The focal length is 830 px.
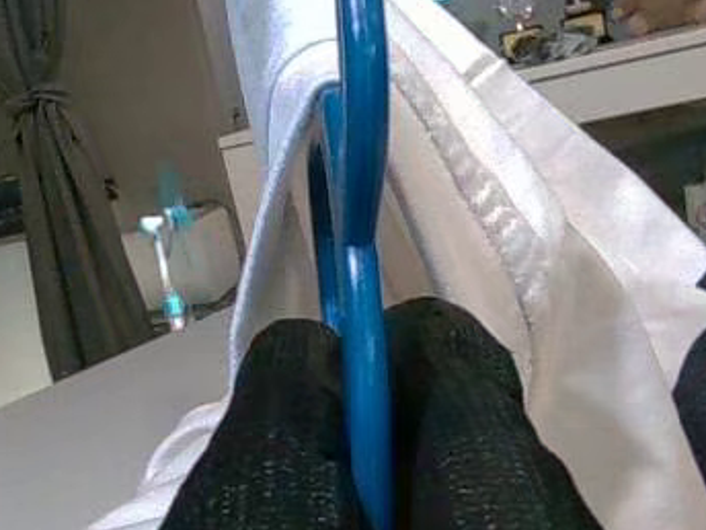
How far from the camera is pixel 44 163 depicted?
1.446 meters

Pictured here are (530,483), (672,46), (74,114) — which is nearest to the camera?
(530,483)

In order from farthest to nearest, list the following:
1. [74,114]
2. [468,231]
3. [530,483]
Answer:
[74,114], [468,231], [530,483]

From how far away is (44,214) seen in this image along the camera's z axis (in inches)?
57.81

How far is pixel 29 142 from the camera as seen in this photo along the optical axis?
144.3cm

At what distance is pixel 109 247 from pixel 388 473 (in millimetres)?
1478

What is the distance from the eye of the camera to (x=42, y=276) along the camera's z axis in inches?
59.70

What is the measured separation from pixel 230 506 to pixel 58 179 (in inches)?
58.62

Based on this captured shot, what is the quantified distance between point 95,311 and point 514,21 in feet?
2.884

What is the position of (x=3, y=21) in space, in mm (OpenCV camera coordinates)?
(-614, -425, 1394)

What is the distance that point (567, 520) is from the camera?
0.207 feet

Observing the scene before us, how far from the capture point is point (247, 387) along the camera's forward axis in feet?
0.264

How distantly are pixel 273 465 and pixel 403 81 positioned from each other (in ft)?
0.312

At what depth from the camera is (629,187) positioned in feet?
0.734

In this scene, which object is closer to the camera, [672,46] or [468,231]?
[468,231]

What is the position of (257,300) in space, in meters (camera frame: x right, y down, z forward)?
(-0.014, 0.005, 0.116)

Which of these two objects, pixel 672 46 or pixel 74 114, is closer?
pixel 672 46

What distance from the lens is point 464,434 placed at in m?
0.071

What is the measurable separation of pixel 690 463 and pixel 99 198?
55.93 inches

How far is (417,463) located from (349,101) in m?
0.035

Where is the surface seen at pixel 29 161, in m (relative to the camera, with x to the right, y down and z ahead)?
(-0.587, -0.187, 1.449)

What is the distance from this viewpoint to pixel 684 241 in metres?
0.231
